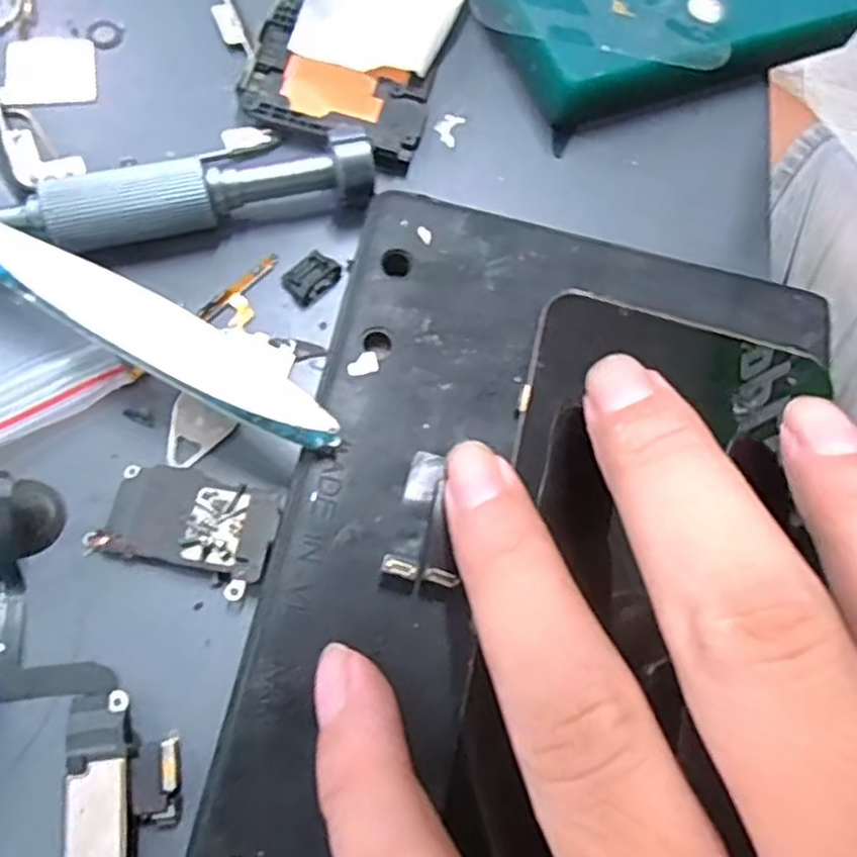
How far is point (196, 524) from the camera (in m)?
0.143
